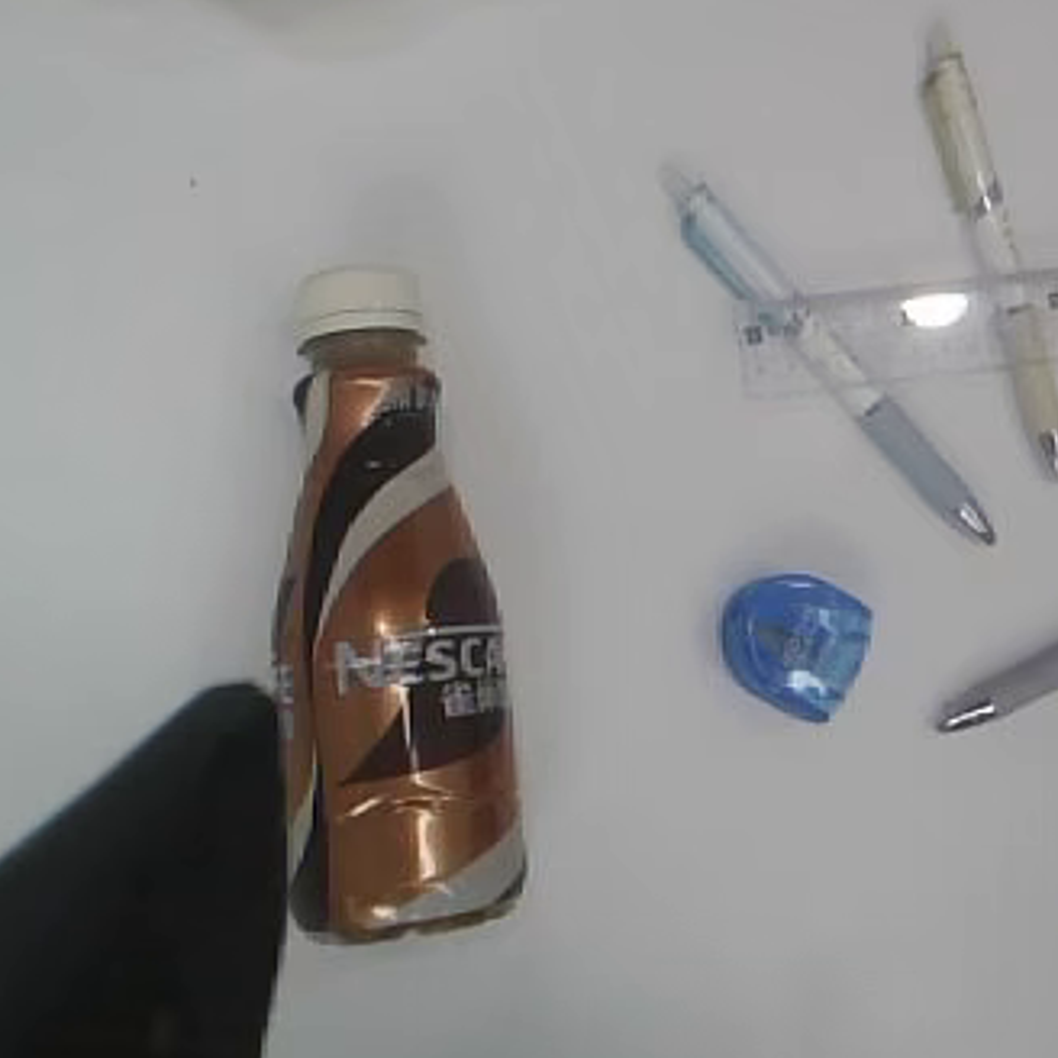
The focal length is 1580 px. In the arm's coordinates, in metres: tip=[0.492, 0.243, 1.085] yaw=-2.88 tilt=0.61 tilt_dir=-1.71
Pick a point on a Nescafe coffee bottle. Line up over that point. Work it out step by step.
Nescafe coffee bottle: pixel (391, 704)
Where the gripper would land: (369, 708)
Error right in the picture ≈ 0.005 m
Error up in the picture ≈ 0.001 m
Picture right, in the arm's axes = (cos(yaw), sin(yaw)) = (cos(-2.88), sin(-2.88)) = (-0.966, -0.259)
Picture up, in the arm's axes = (-sin(yaw), cos(yaw)) = (0.259, -0.966)
Move = error right × picture right + error up × picture up = 0.005 × (-0.966, -0.259) + 0.001 × (0.259, -0.966) = (-0.005, -0.002) m
New position = tip + move = (0.492, 0.243) + (-0.005, -0.002) = (0.487, 0.241) m
Distance to move = √((-0.005)² + (-0.002)²) = 0.005 m
Lined up before the move (within 0.02 m)? 0.005 < 0.02, so yes
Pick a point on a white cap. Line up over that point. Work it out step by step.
White cap: pixel (343, 298)
Where the gripper would land: (369, 708)
Error right in the picture ≈ -0.009 m
Error up in the picture ≈ 0.102 m
Picture right, in the arm's axes = (cos(yaw), sin(yaw)) = (cos(-2.88), sin(-2.88)) = (-0.966, -0.259)
Picture up, in the arm's axes = (-sin(yaw), cos(yaw)) = (0.259, -0.966)
Move = error right × picture right + error up × picture up = -0.009 × (-0.966, -0.259) + 0.102 × (0.259, -0.966) = (0.035, -0.096) m
New position = tip + move = (0.492, 0.243) + (0.035, -0.096) = (0.527, 0.147) m
Distance to move = √(0.035² + (-0.096)²) = 0.102 m
Lined up before the move (within 0.02 m)? 0.102 ≥ 0.02, so no
